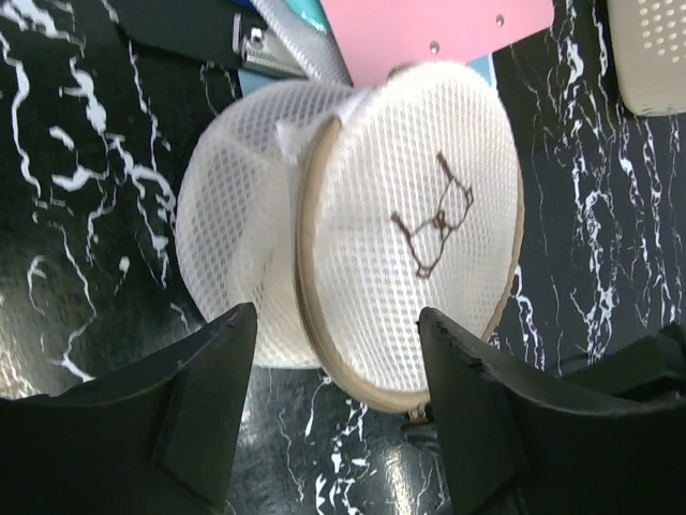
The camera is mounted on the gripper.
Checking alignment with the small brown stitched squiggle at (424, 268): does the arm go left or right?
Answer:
right
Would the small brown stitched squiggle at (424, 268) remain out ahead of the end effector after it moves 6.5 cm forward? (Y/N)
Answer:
N
